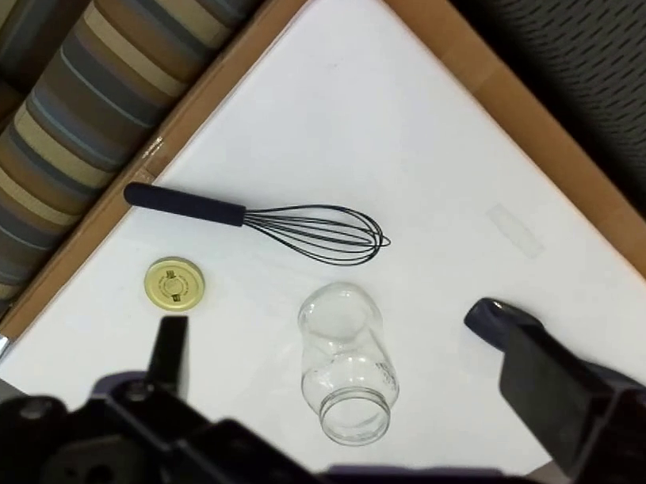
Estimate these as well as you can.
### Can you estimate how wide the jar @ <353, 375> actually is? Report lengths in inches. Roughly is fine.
About 3 in

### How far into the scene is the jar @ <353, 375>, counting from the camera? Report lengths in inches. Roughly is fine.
About 20 in

